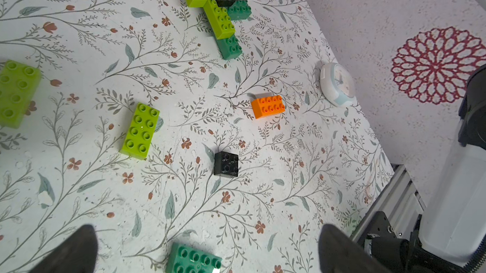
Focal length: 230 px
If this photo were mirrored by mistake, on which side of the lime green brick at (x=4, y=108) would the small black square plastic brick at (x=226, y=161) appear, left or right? left
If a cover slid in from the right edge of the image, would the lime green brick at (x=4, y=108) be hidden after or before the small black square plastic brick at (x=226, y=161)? after
